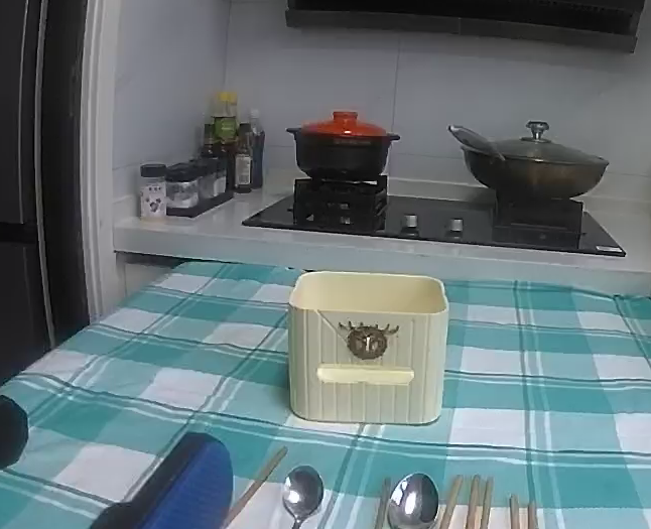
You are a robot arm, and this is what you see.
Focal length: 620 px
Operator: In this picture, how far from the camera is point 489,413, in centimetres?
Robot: 63.3 centimetres.
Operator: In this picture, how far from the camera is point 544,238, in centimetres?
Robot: 115.6 centimetres.
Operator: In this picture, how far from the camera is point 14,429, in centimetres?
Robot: 14.2 centimetres.
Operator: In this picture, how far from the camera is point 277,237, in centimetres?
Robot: 112.6 centimetres.
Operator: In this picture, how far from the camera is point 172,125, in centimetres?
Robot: 137.8 centimetres.
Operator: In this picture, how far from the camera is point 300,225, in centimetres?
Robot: 120.9 centimetres.
